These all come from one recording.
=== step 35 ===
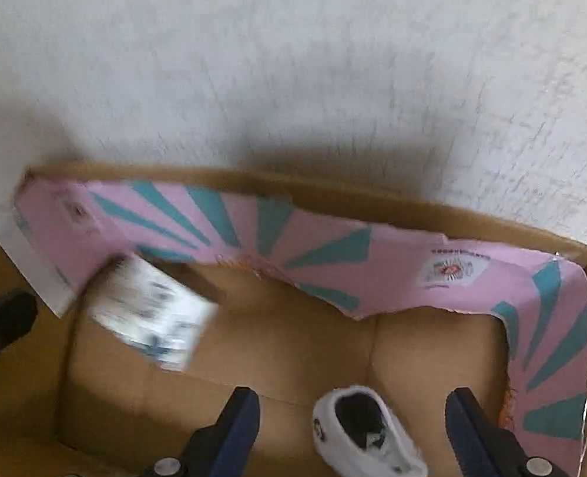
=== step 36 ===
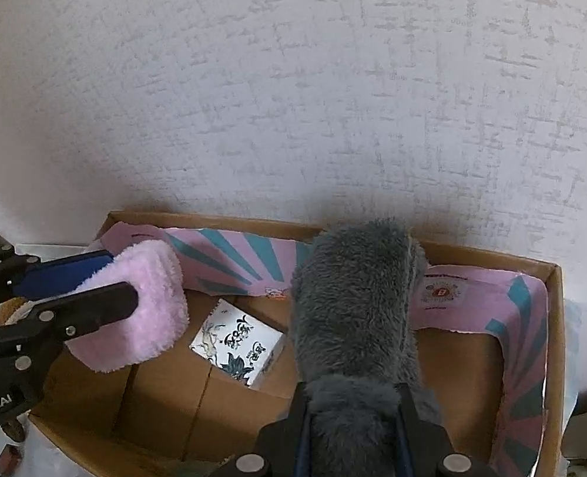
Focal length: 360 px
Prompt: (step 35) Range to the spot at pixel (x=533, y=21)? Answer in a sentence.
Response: The spot at pixel (x=533, y=21) sits about 6.4 cm away.

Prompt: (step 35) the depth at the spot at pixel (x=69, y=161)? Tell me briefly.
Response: Depth: 16.7 cm.

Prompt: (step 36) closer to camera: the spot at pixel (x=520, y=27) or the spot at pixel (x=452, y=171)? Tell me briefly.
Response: Closer: the spot at pixel (x=520, y=27)

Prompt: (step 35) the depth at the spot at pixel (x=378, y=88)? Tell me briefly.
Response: Depth: 10.2 cm.

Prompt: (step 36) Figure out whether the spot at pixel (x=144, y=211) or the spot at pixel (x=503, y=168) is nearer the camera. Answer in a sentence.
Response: The spot at pixel (x=503, y=168) is closer.

